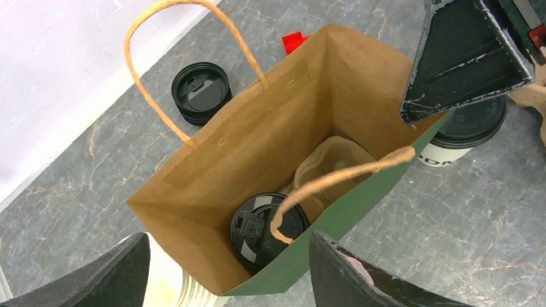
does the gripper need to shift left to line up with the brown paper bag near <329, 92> No.
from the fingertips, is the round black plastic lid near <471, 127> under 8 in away No.
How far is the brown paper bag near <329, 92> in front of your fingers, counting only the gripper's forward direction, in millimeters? 242 mm.
